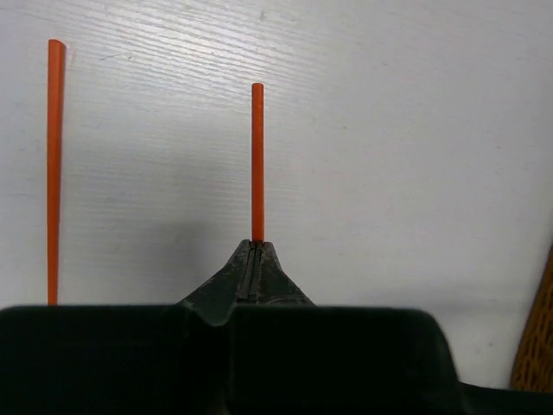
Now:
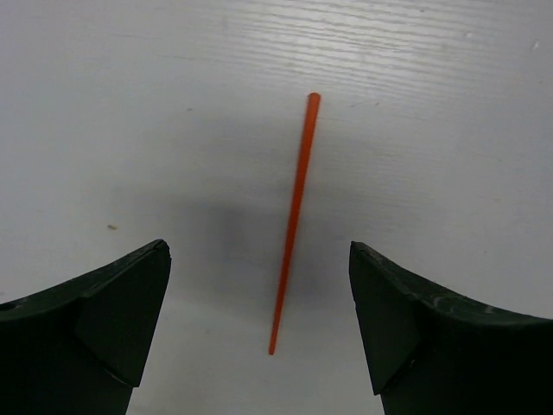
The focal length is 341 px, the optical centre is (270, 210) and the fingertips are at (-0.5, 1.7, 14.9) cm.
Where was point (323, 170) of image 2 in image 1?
[83, 128]
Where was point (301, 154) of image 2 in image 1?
[50, 108]
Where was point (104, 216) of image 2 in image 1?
out of view
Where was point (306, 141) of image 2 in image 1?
[54, 93]
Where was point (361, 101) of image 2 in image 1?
[112, 54]
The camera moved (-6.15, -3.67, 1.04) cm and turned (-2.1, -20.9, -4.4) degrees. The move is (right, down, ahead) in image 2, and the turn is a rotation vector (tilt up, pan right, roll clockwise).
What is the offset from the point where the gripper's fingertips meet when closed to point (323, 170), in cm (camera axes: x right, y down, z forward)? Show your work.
Match in image 1: (83, 128)
Lens distortion: small
Without the rotation = (83, 128) rotated by (2.1, 20.9, 4.4) degrees = (228, 116)
Shift in x = 228 - 323 = -95 px
Pixels from centre = 228 - 270 = -42 px
Depth = (focal length × move right - pixels from centre × move ahead) / shift = (341 × (-6.15) - (-42) × 1.04) / (-95) = (-2097.15 - (-43.68)) / (-95) = -2053.47 / (-95) = 21.6 cm
Right of the camera = (x - centre x) × depth / focal length = (323 - 270) × 21.6 / 341 = 3.4 cm
Down from the camera = (y - centre y) × depth / focal length = (170 - 210) × 21.6 / 341 = -2.5 cm
Offset = (right, down, depth) - fingertips = (3.4, -2.5, 21.6) - (-0.5, 1.7, 14.9) = (3.9, -4.2, 6.7) cm
Would the fingertips close on that exact spot? no
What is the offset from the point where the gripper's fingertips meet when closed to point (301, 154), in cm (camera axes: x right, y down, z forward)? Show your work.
Match in image 1: (50, 108)
Lens distortion: small
Without the rotation = (50, 108) rotated by (2.1, 20.9, 4.4) degrees = (204, 99)
Shift in x = 204 - 301 = -97 px
Pixels from centre = 204 - 270 = -66 px
Depth = (focal length × move right - pixels from centre × move ahead) / shift = (341 × (-6.15) - (-66) × 1.04) / (-97) = (-2097.15 - (-68.64)) / (-97) = -2028.51 / (-97) = 20.9 cm
Right of the camera = (x - centre x) × depth / focal length = (301 - 270) × 20.9 / 341 = 1.9 cm
Down from the camera = (y - centre y) × depth / focal length = (154 - 210) × 20.9 / 341 = -3.4 cm
Offset = (right, down, depth) - fingertips = (1.9, -3.4, 20.9) - (-0.5, 1.7, 14.9) = (2.4, -5.1, 6.0) cm
Would the fingertips close on that exact spot? no
